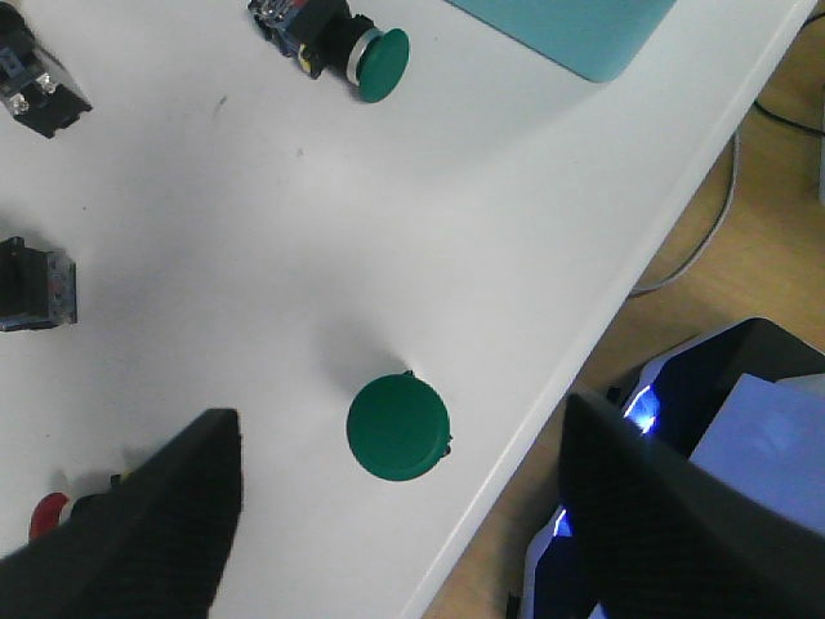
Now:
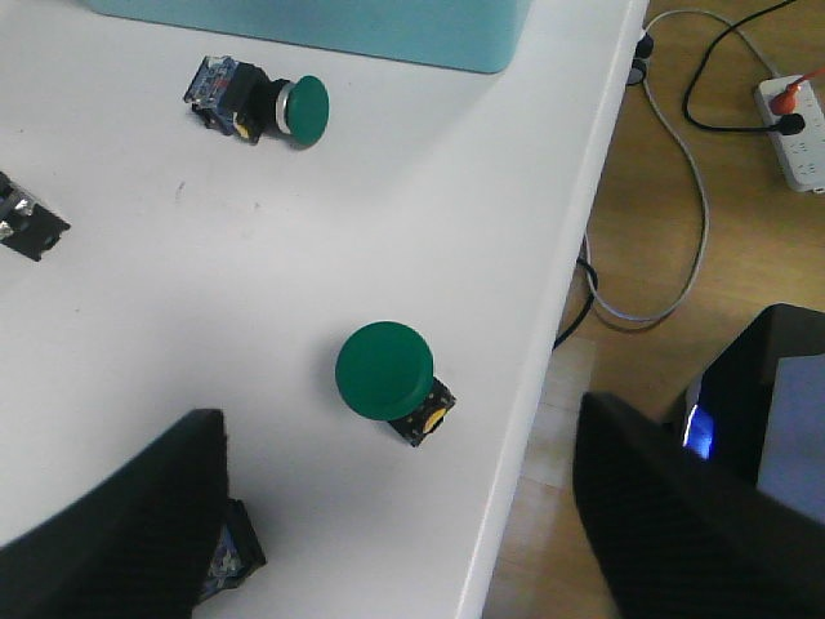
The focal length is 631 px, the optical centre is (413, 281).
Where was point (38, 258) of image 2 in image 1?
[50, 135]
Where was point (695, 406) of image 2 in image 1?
[648, 387]
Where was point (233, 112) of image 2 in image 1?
[302, 44]
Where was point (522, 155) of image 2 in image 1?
[596, 190]
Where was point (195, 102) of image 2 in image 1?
[260, 14]
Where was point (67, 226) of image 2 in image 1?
[89, 108]
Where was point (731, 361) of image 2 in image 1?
[697, 357]
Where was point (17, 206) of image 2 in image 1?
[38, 80]
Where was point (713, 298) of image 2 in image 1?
[702, 286]
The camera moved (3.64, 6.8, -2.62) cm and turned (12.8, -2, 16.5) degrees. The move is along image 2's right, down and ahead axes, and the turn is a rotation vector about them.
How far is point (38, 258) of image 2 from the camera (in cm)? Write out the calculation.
Same point in image 1: (50, 135)
Lens distortion: small
With the camera's turn undone = (50, 135) rotated by (-12.8, 2, -16.5) degrees = (76, 380)
Disparity in y = 380 - 258 = 122 px
Pixels from centre = 380 - 281 = 99 px
Depth = (focal length * move down - pixels from centre * move ahead) / disparity = (631 * 6.8 - 99 * (-2.62)) / 122 = (4290.8 - (-259.38)) / 122 = 4550.18 / 122 = 37.3 cm
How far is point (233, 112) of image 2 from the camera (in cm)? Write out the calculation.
Same point in image 1: (302, 44)
Lens distortion: small
With the camera's turn undone = (302, 44) rotated by (-12.8, 2, -16.5) degrees = (290, 229)
Disparity in y = 229 - 112 = 117 px
Pixels from centre = 229 - 281 = -52 px
Depth = (focal length * move down - pixels from centre * move ahead) / disparity = (631 * 6.8 - (-52) * (-2.62)) / 117 = (4290.8 - 136.24) / 117 = 4154.56 / 117 = 35.5 cm
